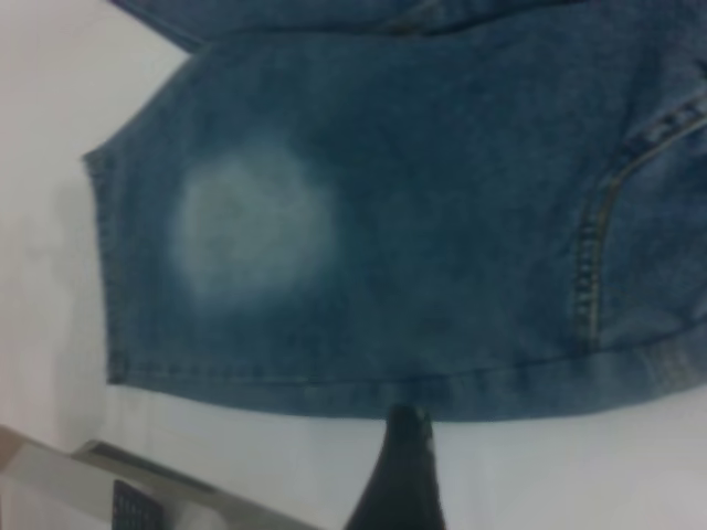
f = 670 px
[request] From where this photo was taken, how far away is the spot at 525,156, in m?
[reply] That's 0.292 meters.
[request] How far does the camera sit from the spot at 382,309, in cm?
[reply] Roughly 34.7 centimeters from the viewpoint.
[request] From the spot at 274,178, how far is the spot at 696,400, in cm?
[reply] 24.6 centimeters or so.
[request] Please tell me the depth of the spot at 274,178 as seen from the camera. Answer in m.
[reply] It's roughly 0.395 meters from the lens.
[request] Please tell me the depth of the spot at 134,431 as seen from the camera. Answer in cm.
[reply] Maybe 51.2 centimeters.
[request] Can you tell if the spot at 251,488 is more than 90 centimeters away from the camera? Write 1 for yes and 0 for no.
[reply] 0
